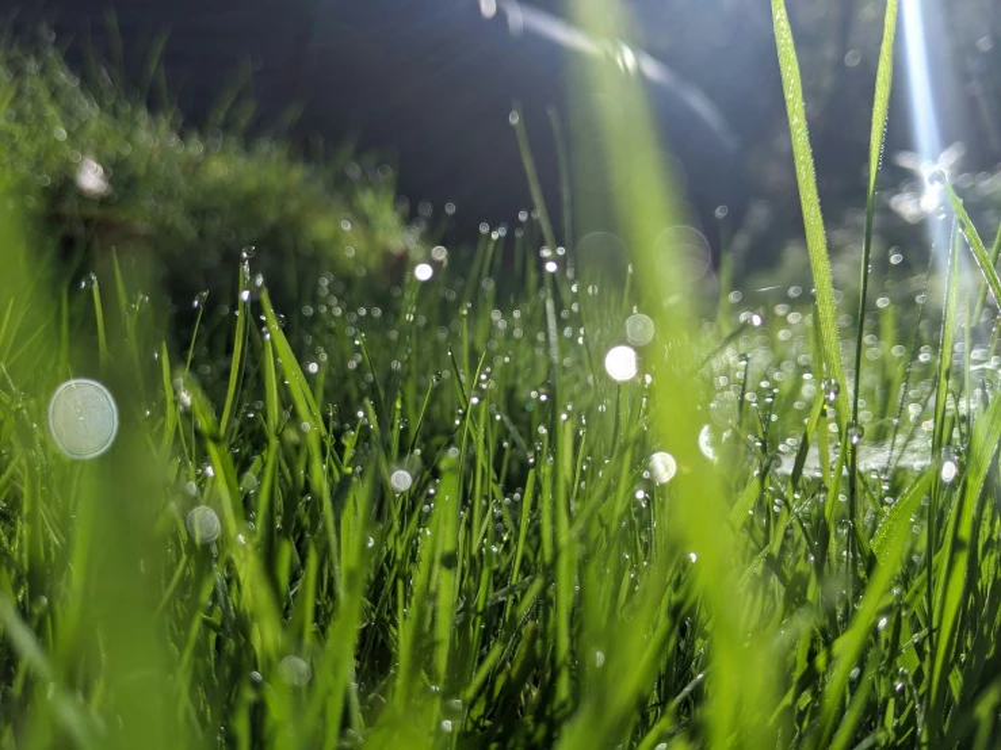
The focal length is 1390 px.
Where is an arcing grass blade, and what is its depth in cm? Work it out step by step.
Location: (867, 611)
Opposite edges: (818, 746), (927, 475)
Span in the image = sqrt((927 - 818)^2 + (746 - 475)^2) = 292 px
Real span: about 4.0 cm
Depth = focal length * real span / span in the image = 1390 * 4.0 / 292 = 19.0 cm
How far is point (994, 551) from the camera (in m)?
0.244
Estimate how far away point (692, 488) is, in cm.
16.6
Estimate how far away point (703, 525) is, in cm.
16.8
